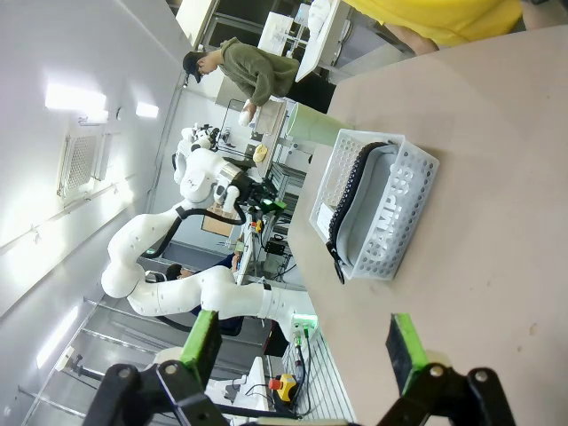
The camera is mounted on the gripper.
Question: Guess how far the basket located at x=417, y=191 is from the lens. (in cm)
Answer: 41.6 cm

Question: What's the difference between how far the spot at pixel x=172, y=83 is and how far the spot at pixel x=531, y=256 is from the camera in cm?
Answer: 402.1 cm

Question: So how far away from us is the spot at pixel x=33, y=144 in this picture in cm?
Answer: 166.2 cm

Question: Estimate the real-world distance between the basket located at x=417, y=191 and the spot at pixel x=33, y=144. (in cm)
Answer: 231.0 cm

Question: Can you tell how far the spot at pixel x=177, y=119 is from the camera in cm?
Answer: 461.8 cm

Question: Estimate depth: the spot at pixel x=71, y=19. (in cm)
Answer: 155.9 cm

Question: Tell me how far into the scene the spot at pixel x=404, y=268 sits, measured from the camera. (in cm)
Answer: 43.7 cm

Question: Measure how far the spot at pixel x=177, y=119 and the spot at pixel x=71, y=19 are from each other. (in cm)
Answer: 306.8 cm

